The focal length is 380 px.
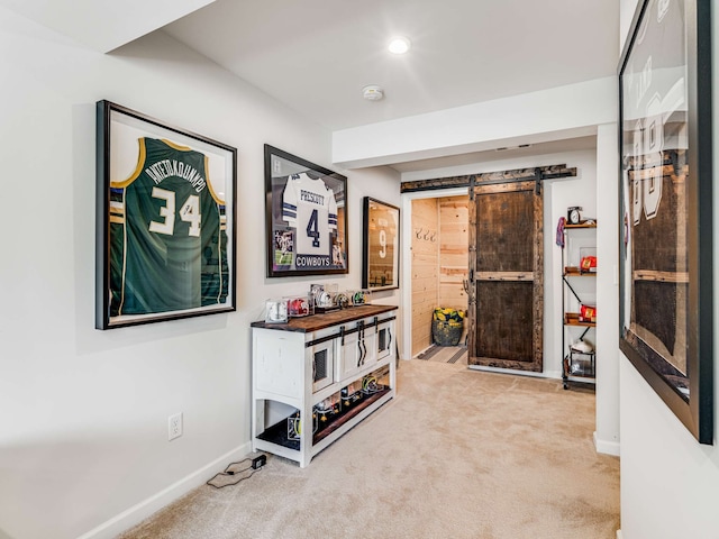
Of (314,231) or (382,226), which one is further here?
(382,226)

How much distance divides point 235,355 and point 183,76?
1630mm

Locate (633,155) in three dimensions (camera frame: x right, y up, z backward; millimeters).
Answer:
(913, 381, -1269)

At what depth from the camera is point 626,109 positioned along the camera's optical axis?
54.9 inches

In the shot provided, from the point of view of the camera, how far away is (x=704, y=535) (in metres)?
0.73

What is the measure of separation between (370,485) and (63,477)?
143 cm

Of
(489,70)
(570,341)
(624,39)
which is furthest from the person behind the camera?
(570,341)

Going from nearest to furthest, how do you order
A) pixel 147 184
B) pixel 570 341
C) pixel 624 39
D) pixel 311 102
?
pixel 624 39, pixel 147 184, pixel 311 102, pixel 570 341

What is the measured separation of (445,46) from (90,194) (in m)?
1.90

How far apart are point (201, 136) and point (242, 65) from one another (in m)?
0.54

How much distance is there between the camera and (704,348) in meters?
0.68

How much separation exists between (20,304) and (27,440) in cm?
52

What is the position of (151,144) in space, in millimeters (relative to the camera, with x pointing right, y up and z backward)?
(-1016, 611, -1853)

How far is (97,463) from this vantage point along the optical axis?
167cm

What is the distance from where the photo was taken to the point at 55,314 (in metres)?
1.54

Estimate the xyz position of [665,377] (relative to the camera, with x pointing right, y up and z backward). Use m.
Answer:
(0.74, -0.26, -0.92)

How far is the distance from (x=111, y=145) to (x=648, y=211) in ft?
6.68

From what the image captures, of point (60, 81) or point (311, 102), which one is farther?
point (311, 102)

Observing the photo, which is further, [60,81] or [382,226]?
[382,226]

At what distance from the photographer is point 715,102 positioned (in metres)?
0.67

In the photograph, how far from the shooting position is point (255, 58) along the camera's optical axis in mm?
2199

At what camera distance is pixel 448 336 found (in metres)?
5.61

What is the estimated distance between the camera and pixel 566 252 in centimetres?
403
